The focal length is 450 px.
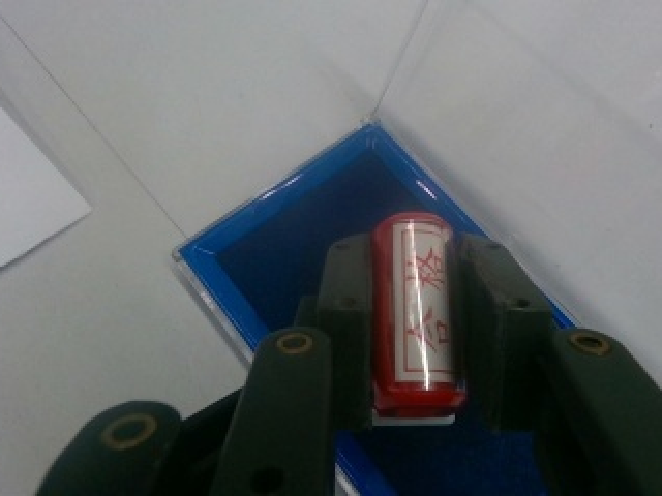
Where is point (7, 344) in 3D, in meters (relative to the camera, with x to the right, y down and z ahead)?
(-0.104, 0.031, 0.155)

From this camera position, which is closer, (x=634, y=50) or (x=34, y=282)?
(x=34, y=282)

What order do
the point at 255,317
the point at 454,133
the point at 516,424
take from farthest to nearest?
1. the point at 454,133
2. the point at 255,317
3. the point at 516,424

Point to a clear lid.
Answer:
[580, 135]

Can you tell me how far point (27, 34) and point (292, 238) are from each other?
15.7 centimetres

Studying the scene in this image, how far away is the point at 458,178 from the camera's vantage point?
175 mm

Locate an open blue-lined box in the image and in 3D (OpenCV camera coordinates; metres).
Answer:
(278, 242), at (-0.017, -0.002, 0.149)

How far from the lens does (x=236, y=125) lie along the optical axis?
18.6 centimetres

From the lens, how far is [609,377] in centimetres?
5.9

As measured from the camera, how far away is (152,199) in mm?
174

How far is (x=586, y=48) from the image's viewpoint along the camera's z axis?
0.654 feet

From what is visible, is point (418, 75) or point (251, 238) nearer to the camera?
point (251, 238)

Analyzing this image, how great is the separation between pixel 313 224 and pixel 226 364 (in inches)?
2.13

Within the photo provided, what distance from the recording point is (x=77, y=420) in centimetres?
14.6

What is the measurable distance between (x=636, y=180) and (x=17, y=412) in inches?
9.30

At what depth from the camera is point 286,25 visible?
20.6cm

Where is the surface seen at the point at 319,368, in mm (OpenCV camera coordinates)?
(-1, 17, 65)

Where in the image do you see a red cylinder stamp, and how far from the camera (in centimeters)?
[412, 311], 8.7 centimeters

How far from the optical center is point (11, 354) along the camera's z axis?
6.05 inches
